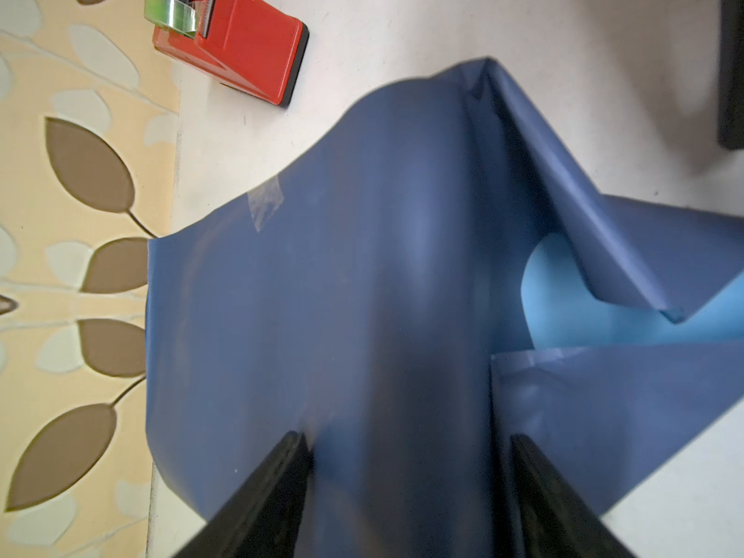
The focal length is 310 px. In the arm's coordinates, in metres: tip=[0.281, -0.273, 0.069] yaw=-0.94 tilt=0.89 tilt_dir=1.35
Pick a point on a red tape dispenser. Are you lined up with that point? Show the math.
Red tape dispenser: at (242, 41)
Going straight down, the gripper lands at: (407, 458)
Error right in the image ~ -0.152 m
Error up in the image ~ 0.228 m
Image right, in the arm's axes = (cos(yaw), sin(yaw)) = (cos(-0.94), sin(-0.94)) = (0.590, -0.808)
Image up, in the arm's axes = (-sin(yaw), cos(yaw)) = (0.808, 0.590)
Move = error right * image right + error up * image up = -0.152 * (0.590, -0.808) + 0.228 * (0.808, 0.590) = (0.095, 0.257) m
Target = tip + move = (0.281, -0.273) + (0.095, 0.257) = (0.376, -0.016) m
Length of the move = sqrt(0.095**2 + 0.257**2) = 0.274 m
Lined up (within 0.02 m)? 0.274 >= 0.02, so no
